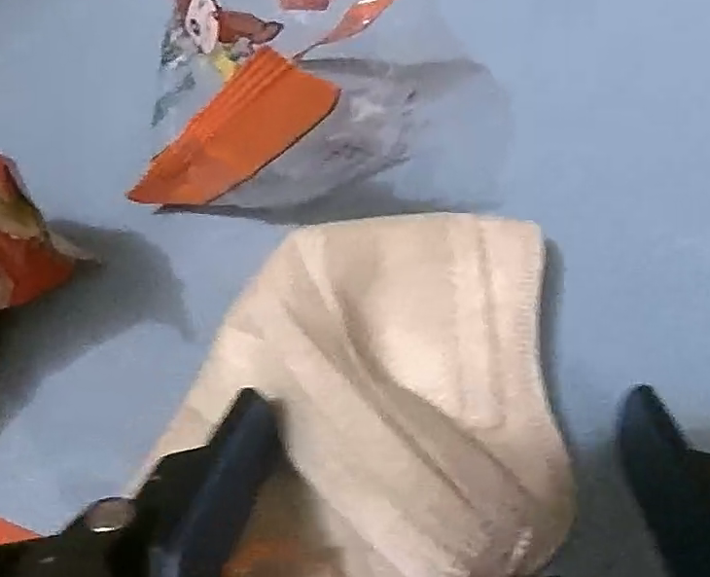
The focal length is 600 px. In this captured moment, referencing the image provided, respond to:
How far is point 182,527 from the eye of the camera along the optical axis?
7.5cm

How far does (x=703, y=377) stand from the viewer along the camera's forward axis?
0.379ft

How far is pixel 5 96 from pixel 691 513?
29.9 centimetres

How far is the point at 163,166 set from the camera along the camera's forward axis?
154mm

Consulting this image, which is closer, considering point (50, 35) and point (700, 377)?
point (700, 377)

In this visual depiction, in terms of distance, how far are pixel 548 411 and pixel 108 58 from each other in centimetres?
22.8

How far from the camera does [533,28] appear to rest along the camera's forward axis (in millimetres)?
195

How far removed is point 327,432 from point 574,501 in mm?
49

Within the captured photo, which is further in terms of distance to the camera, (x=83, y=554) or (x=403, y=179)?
(x=403, y=179)

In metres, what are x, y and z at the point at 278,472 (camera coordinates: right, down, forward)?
(-0.014, 0.033, 0.105)

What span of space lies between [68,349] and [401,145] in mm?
111

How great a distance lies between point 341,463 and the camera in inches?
3.94

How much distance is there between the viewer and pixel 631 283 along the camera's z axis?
132mm

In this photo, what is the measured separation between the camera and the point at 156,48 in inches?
9.10

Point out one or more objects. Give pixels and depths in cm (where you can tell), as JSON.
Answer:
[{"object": "white face mask", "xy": [411, 368], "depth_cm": 11.8}, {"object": "torn clear-and-orange wrapper", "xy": [266, 86]}]

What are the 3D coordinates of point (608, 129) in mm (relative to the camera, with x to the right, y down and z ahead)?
(74, -46, 161)

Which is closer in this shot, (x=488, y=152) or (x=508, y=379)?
(x=508, y=379)

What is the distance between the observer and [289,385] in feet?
0.364
